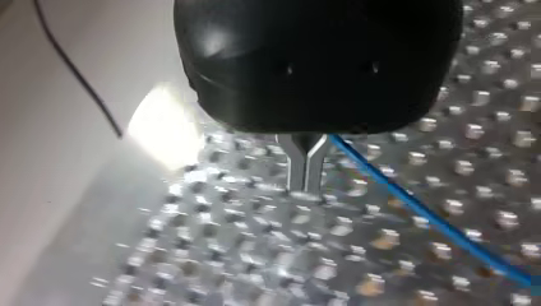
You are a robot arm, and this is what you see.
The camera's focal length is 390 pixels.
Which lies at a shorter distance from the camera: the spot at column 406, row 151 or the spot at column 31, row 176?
The spot at column 406, row 151.
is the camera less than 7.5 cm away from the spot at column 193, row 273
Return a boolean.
False
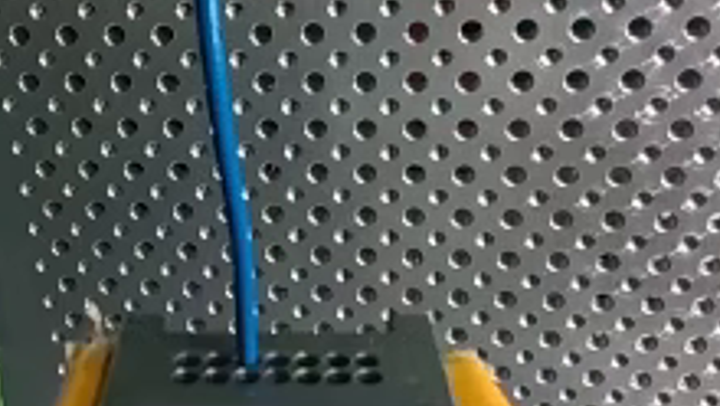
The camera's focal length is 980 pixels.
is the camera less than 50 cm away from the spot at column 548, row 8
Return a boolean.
True
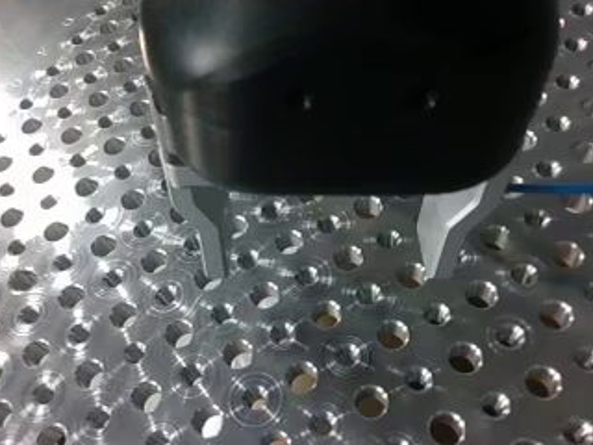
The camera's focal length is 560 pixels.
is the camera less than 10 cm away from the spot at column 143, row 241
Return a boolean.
False
